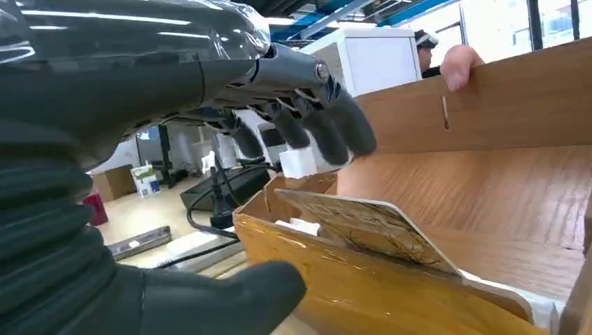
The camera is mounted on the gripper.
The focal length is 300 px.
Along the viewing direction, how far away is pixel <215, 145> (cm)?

About 113.4 cm.

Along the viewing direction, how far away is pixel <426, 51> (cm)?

About 181.2 cm.

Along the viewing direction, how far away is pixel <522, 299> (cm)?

About 8.8 cm.

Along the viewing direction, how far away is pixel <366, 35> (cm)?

About 44.7 cm.

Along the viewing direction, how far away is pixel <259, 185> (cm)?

About 58.6 cm.

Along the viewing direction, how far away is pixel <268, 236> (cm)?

About 18.9 cm.

